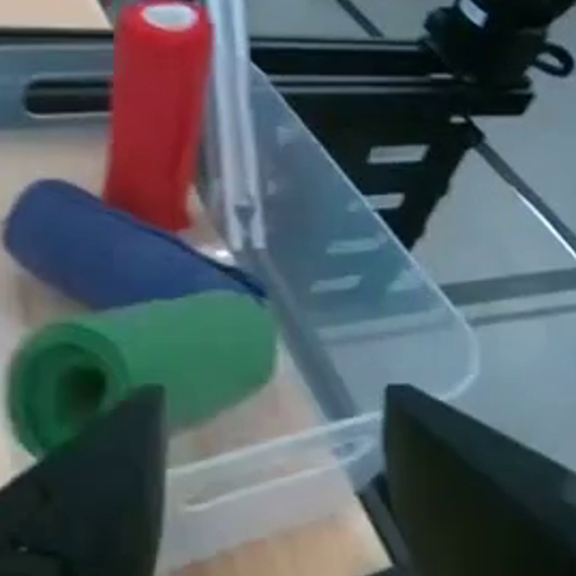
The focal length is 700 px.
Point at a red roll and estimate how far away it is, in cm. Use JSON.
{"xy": [161, 28], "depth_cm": 25.4}
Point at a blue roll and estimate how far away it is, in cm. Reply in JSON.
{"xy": [118, 264], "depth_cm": 25.7}
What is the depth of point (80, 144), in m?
0.327
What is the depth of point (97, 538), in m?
0.066
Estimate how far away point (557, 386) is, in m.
1.519
